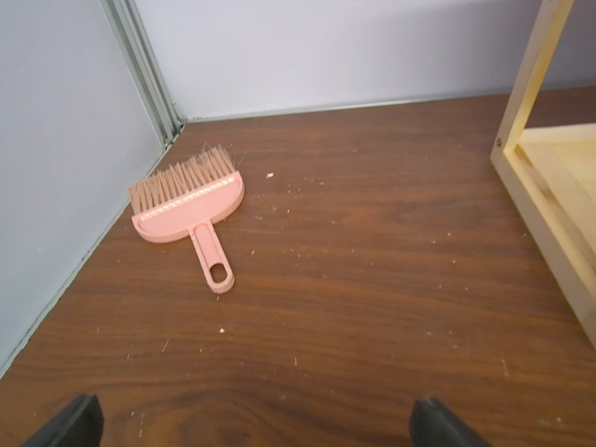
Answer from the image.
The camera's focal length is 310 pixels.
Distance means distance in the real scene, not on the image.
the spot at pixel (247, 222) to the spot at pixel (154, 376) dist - 14.3 cm.
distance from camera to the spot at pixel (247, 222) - 28.9 cm.
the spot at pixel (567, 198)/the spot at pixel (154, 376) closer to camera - The spot at pixel (154, 376).
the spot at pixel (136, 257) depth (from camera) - 27.3 cm.
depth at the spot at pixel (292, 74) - 44.2 cm.
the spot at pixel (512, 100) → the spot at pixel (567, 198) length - 8.7 cm.
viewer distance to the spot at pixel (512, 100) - 27.6 cm.
